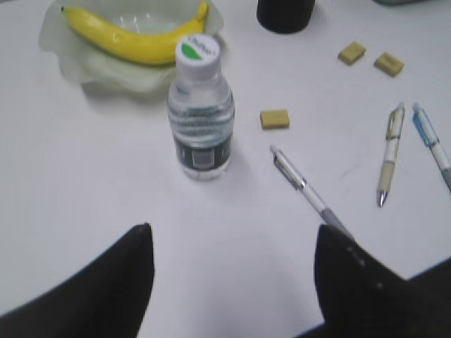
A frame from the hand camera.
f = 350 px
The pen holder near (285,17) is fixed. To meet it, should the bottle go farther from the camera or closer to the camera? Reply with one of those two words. farther
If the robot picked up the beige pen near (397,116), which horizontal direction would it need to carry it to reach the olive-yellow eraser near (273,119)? left
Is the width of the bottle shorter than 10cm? yes
